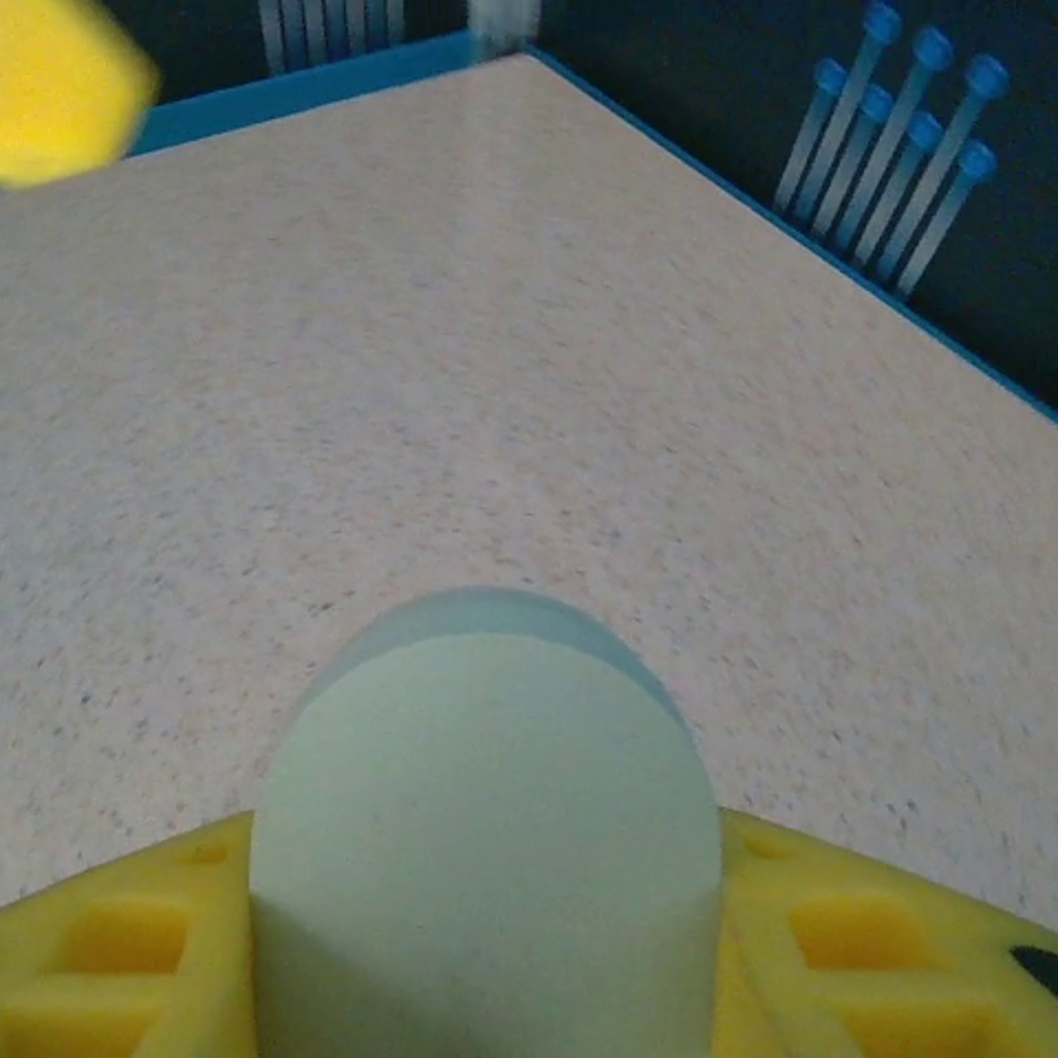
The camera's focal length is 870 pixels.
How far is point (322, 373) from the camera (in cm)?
47.6
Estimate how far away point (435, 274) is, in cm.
53.5
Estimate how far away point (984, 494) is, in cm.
45.0
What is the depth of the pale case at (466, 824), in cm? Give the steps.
Actual span ≈ 3.8 cm
Opposite edges: (254, 824), (719, 824)
Apparent span = 719 - 254 = 465 px
Distance from the camera = focal length × actual span / apparent span = 870 × 3.8 / 465 = 7.1 cm
